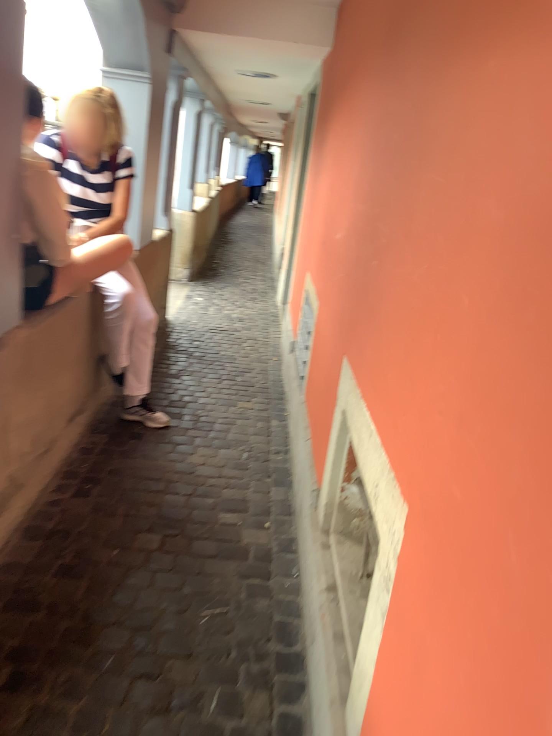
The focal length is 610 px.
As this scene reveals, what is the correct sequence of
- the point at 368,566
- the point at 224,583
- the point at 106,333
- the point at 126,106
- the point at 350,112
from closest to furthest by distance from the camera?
the point at 368,566 → the point at 224,583 → the point at 350,112 → the point at 106,333 → the point at 126,106

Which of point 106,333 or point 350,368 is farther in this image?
point 106,333

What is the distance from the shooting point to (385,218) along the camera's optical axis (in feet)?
4.79

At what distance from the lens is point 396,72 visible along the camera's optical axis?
1.48m

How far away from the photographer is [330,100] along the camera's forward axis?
2854mm

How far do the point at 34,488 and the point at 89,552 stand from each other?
341 mm

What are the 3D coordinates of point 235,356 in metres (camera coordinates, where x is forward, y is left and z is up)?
(4.29, 0.28, 0.02)

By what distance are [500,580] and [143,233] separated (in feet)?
11.5

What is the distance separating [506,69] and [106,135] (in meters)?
2.21

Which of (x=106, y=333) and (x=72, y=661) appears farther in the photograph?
(x=106, y=333)

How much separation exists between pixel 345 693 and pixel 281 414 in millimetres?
1987

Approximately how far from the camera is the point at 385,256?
1.42 metres

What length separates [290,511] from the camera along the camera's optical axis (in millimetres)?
2418

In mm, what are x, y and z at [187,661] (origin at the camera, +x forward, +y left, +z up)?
(1649, 238, -815)

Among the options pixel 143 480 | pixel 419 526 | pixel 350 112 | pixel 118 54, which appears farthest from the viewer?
pixel 118 54

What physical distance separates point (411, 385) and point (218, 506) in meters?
1.52

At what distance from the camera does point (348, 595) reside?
158cm

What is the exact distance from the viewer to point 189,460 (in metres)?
2.76

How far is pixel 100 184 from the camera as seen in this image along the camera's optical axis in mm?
2756

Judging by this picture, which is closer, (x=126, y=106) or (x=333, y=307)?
(x=333, y=307)

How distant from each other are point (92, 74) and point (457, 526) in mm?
2375

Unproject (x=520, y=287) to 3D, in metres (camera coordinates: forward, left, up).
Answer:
(0.67, -0.27, 0.08)

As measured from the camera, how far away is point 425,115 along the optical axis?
1195mm
